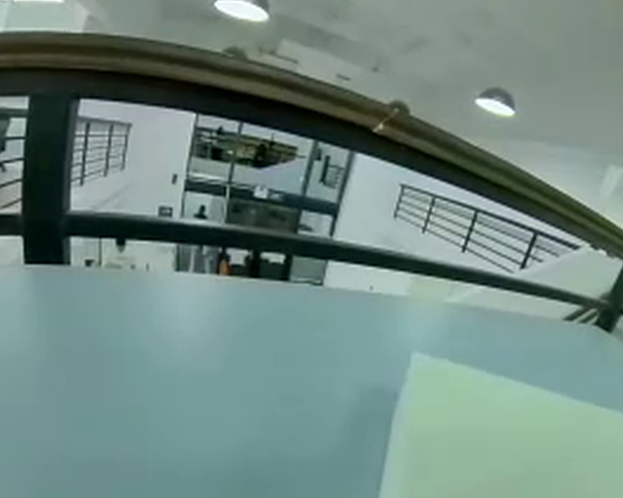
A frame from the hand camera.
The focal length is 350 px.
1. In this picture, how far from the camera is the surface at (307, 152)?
23.0 feet
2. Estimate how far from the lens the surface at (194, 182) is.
21.3 feet
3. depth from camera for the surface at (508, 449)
0.4 feet
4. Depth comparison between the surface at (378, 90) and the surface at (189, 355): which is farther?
The surface at (378, 90)
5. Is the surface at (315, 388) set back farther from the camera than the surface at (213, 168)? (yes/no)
No
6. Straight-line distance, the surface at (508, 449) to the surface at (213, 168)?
22.4 feet
